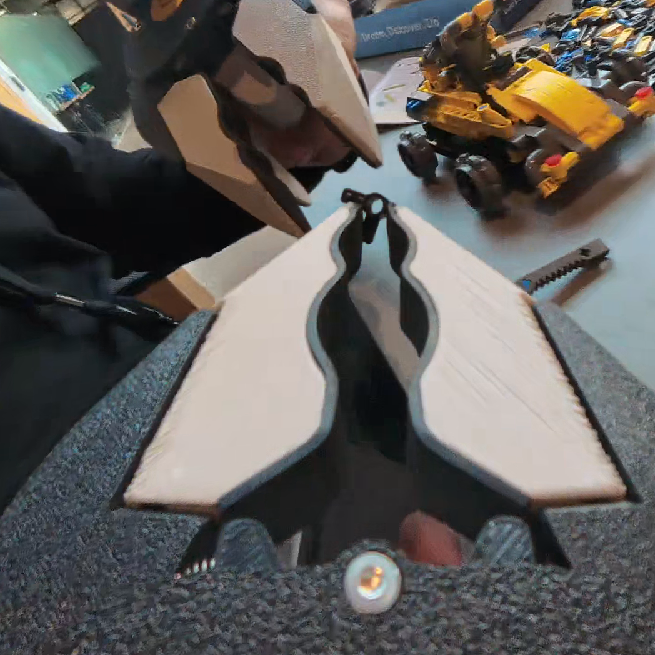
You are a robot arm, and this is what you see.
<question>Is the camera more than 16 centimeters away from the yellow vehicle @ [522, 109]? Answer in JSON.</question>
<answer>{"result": true}</answer>
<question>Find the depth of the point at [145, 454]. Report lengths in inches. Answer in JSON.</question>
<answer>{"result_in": 2.9}</answer>
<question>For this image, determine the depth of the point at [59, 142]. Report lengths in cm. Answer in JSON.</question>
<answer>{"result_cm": 40.5}</answer>
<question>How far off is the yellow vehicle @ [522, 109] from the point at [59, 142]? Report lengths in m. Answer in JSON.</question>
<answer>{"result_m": 0.353}</answer>
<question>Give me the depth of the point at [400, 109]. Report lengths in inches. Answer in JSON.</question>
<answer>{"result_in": 18.3}</answer>
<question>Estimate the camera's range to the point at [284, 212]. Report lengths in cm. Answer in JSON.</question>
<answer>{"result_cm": 16.4}</answer>
